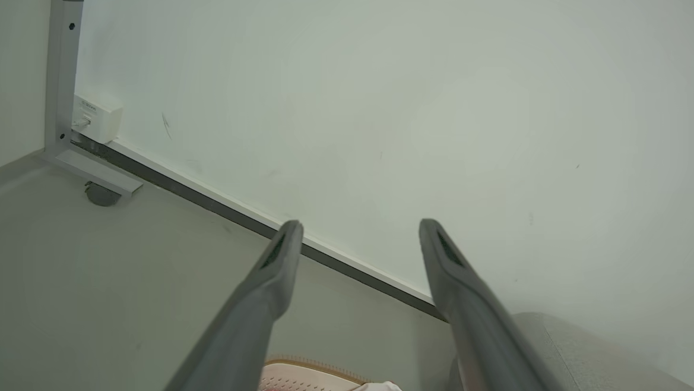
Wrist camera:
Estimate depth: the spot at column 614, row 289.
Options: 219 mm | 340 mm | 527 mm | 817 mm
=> 817 mm
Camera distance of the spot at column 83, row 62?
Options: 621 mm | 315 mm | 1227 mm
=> 621 mm
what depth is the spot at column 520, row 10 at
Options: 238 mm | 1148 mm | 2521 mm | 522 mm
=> 522 mm
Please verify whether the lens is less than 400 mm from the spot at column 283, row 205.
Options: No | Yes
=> No
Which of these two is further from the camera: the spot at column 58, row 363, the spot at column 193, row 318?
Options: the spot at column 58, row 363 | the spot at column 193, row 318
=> the spot at column 193, row 318
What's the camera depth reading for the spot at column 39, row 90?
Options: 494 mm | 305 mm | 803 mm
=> 494 mm
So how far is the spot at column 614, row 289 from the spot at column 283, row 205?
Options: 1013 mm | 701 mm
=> 1013 mm
